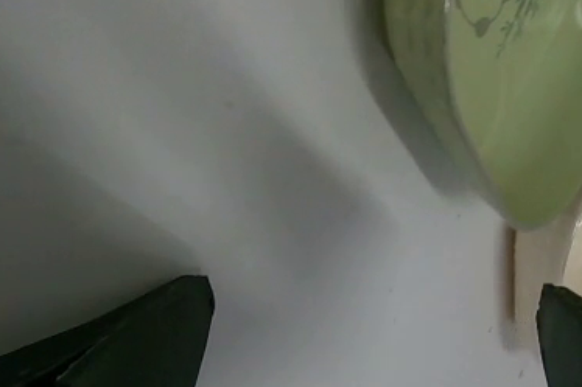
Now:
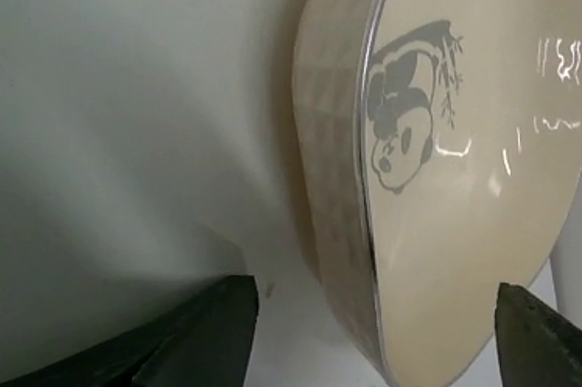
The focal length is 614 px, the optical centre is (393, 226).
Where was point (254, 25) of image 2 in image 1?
[503, 222]
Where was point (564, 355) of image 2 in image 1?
on the gripper
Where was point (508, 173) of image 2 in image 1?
out of view
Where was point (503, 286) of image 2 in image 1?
on the gripper
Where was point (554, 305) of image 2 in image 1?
out of view
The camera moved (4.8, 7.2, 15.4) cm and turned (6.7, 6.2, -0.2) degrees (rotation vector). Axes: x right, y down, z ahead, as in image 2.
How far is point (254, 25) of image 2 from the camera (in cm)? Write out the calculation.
In image 1: (503, 222)
Lens distortion: small
Without the rotation = (503, 222) rotated by (-6.7, -6.2, 0.2) degrees = (436, 294)
Shift in y = 294 − 25 = 269 px
Pixels from centre = 294 − 226 = 68 px
Depth = (focal length × move down − pixels from centre × move ahead) ÷ shift = (614 × 7.2 − 68 × 15.4) ÷ 269 = (4420.8 − 1047.2) ÷ 269 = 3373.6 ÷ 269 = 12.5 cm
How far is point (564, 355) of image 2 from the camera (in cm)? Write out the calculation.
In image 1: it moves with the camera, so can't triangulate
Depth ≈ 9.5 cm
